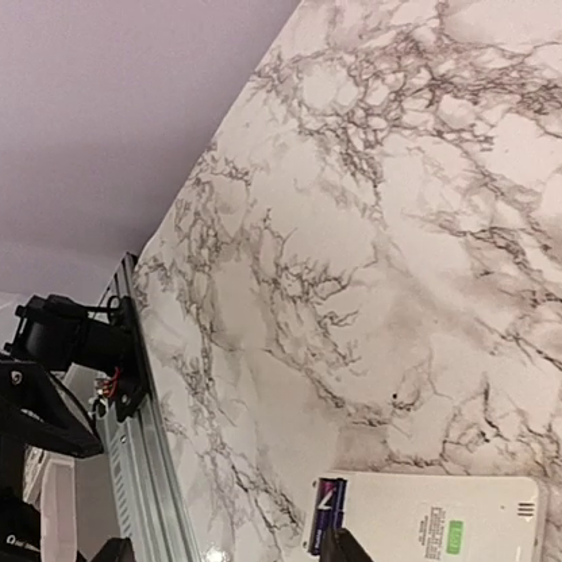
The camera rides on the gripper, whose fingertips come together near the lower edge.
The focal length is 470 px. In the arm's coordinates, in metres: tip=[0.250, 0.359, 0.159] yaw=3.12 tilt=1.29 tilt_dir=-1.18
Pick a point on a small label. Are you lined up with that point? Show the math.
Small label: at (454, 530)
Going straight down, the gripper lands at: (480, 549)
Error right in the picture ≈ -0.011 m
Error up in the picture ≈ 0.012 m
Picture right, in the arm's axes = (cos(yaw), sin(yaw)) = (cos(3.12), sin(3.12)) = (-1.000, 0.022)
Picture up, in the arm's axes = (-sin(yaw), cos(yaw)) = (-0.022, -1.000)
Move = error right * picture right + error up * picture up = -0.011 * (-1.000, 0.022) + 0.012 * (-0.022, -1.000) = (0.011, -0.012) m
Target = tip + move = (0.250, 0.359) + (0.011, -0.012) = (0.261, 0.347) m
Length of the move = sqrt(0.011^2 + (-0.012)^2) = 0.016 m
Lined up (within 0.02 m)? 0.016 < 0.02, so yes
